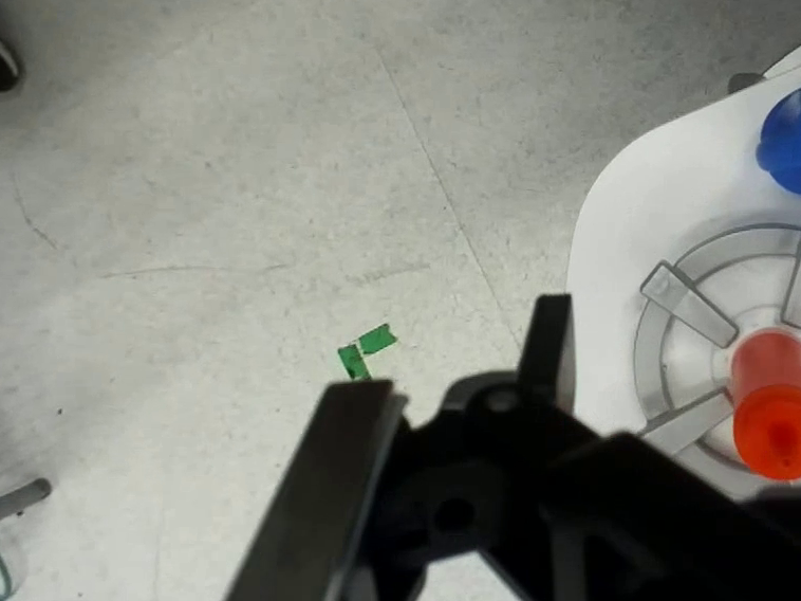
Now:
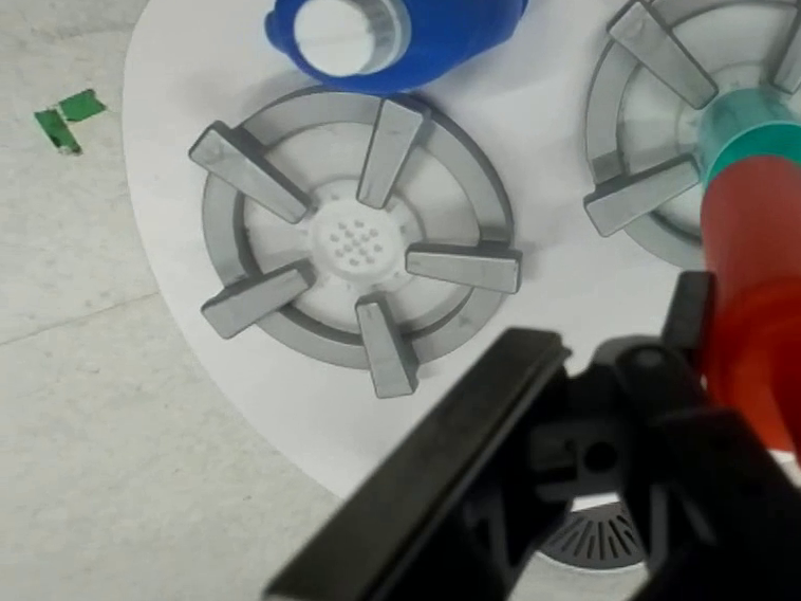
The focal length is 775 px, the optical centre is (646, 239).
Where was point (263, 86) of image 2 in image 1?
[686, 234]
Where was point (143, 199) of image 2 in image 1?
[575, 345]
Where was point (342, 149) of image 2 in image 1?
[757, 281]
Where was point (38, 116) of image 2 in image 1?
[340, 352]
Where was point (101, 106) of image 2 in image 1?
[393, 338]
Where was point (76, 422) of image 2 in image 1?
out of view
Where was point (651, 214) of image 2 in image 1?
out of view
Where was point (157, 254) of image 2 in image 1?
[581, 397]
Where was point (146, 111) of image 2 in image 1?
[586, 267]
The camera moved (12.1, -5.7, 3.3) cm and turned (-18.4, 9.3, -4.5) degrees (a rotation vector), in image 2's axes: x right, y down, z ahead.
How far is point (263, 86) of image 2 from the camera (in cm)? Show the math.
In image 1: (686, 234)
Lens distortion: small
Corrected for the turn = (686, 234) rotated by (18.4, -9.3, 4.5) degrees = (568, -27)
Disparity in x = 568 − 263 = 305 px
Pixels from centre = 568 − 646 = -78 px
Depth = (focal length × move right − pixels from centre × move ahead) / disparity = (775 × 12.1 − (-78) × 3.3) / 305 = (9377.5 − (-257.4)) / 305 = 9634.9 / 305 = 31.6 cm
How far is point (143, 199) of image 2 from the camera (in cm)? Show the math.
In image 1: (575, 345)
Lens distortion: small
Corrected for the turn = (575, 345) rotated by (18.4, -9.3, 4.5) degrees = (444, 82)
Disparity in x = 444 − 143 = 301 px
Pixels from centre = 444 − 646 = -202 px
Depth = (focal length × move right − pixels from centre × move ahead) / disparity = (775 × 12.1 − (-202) × 3.3) / 301 = (9377.5 − (-666.6)) / 301 = 10044.1 / 301 = 33.4 cm
